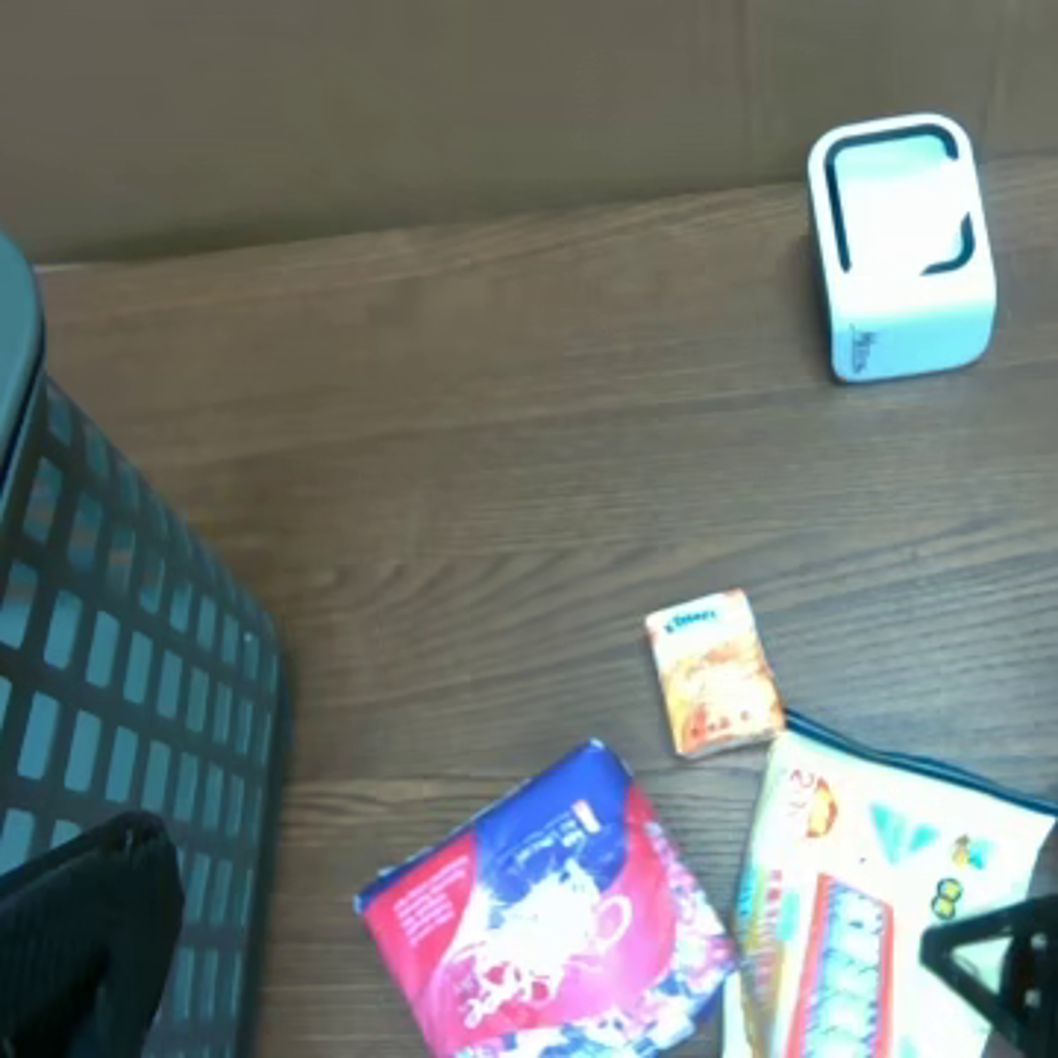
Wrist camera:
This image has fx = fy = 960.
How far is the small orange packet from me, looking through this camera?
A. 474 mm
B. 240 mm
A. 474 mm
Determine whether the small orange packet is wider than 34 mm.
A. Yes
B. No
A. Yes
